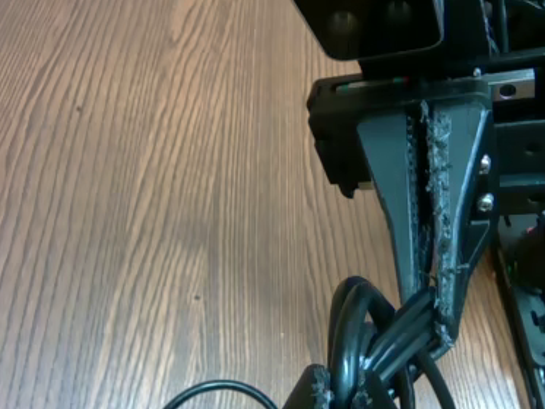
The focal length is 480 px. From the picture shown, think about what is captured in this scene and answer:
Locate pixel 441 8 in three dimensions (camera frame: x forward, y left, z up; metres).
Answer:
(0.147, -0.054, 0.063)

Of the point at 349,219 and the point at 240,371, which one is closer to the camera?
the point at 240,371

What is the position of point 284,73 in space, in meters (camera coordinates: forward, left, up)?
(0.600, -0.016, 0.162)

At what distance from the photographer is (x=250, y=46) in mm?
622

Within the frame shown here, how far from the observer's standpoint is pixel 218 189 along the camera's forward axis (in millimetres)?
489

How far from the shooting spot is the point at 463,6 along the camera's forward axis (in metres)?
0.15

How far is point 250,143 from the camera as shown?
529mm

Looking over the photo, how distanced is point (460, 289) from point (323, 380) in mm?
88

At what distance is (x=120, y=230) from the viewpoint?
0.45 meters

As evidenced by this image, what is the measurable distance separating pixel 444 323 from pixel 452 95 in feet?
0.27

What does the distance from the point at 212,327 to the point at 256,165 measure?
0.18 metres

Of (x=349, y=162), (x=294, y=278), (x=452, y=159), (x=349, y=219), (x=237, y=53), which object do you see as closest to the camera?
(x=452, y=159)

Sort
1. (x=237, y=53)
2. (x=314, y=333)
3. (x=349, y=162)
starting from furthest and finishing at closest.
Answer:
(x=237, y=53) → (x=314, y=333) → (x=349, y=162)

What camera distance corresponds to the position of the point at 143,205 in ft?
1.54

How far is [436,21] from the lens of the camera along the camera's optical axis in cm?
14.8

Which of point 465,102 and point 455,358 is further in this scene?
point 455,358

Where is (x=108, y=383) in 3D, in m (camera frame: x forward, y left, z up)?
(0.376, 0.122, -0.135)

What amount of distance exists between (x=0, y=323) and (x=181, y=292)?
0.13m

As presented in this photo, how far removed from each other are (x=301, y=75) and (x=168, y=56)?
0.518 ft

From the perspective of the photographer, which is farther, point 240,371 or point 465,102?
point 240,371

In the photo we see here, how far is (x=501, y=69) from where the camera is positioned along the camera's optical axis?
172mm

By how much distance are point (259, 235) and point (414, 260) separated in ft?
1.05

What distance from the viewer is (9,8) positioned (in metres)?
0.60
